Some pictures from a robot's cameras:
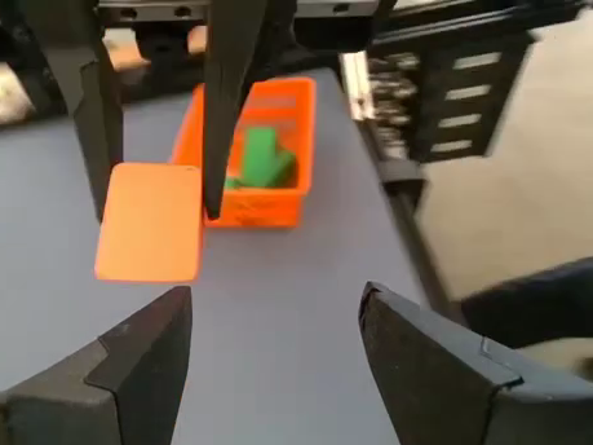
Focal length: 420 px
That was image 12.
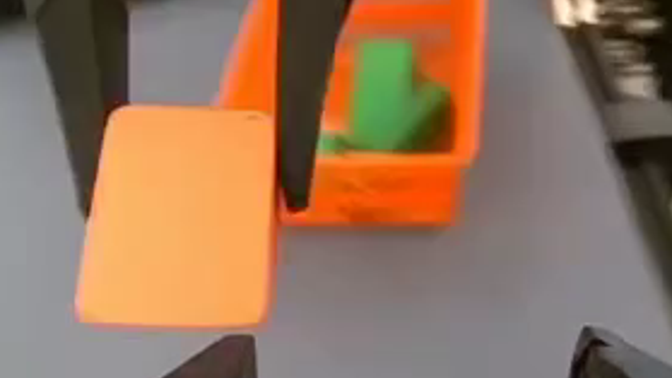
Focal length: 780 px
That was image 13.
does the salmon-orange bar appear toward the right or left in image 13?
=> Left.
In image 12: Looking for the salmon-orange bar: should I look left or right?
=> Left.
